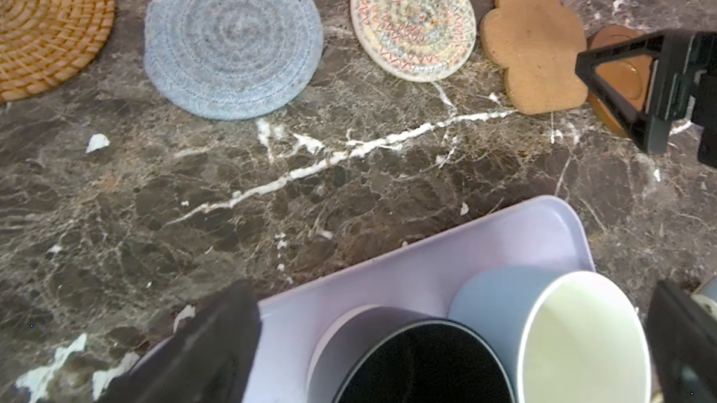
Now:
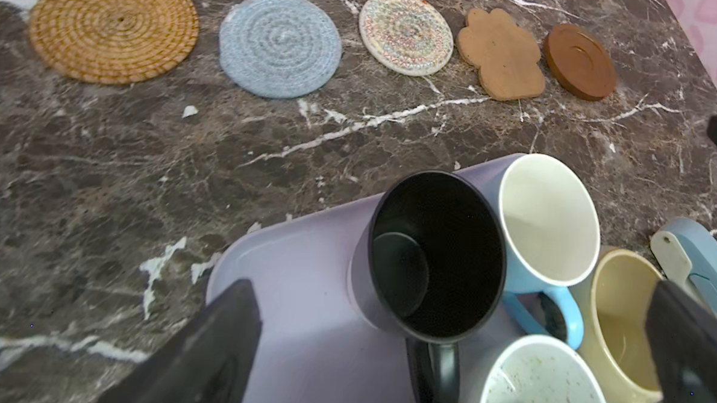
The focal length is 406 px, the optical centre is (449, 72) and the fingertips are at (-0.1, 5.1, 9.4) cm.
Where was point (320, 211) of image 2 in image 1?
[279, 285]
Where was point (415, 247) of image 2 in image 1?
[401, 340]
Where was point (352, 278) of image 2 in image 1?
[313, 382]
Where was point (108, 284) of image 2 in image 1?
out of view
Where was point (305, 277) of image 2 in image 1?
[251, 382]
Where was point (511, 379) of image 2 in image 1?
out of view
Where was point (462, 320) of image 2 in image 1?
out of view
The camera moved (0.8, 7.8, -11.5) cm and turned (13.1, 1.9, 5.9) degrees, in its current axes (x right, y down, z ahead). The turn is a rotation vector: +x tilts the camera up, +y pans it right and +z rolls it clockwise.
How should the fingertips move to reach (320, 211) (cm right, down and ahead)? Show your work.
Match in image 1: (279, 285)
Lens distortion: small
Without the rotation = (279, 285) rotated by (-13.1, -1.9, -5.9) degrees = (264, 449)
Disparity in y = 449 − 211 = 238 px
Pixels from centre = 449 − 72 = 377 px
Depth = (focal length × move down − pixels from centre × move ahead) / disparity = (406 × 7.8 − 377 × (-11.5)) / 238 = (3166.8 − (-4335.5)) / 238 = 7502.3 / 238 = 31.5 cm
Right of the camera ≈ -10.0 cm
Down from the camera ≈ 10.1 cm
From the fingertips = (right, down, depth) − fingertips = (-10.0, 10.1, 31.5) − (-0.1, 5.1, 9.4) = (-9.9, 5.0, 22.1) cm
Between the fingers? no
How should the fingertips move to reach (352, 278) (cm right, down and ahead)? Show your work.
Match in image 1: (313, 382)
Lens distortion: small
Without the rotation = (313, 382) rotated by (-13.1, -1.9, -5.9) degrees = (308, 588)
Disparity in y = 588 − 278 = 310 px
Pixels from centre = 588 − 72 = 516 px
Depth = (focal length × move down − pixels from centre × move ahead) / disparity = (406 × 7.8 − 516 × (-11.5)) / 310 = (3166.8 − (-5934)) / 310 = 9100.8 / 310 = 29.4 cm
Right of the camera ≈ -7.0 cm
Down from the camera ≈ 14.0 cm
From the fingertips = (right, down, depth) − fingertips = (-7.0, 14.0, 29.4) − (-0.1, 5.1, 9.4) = (-6.9, 8.9, 20.0) cm
Between the fingers? no
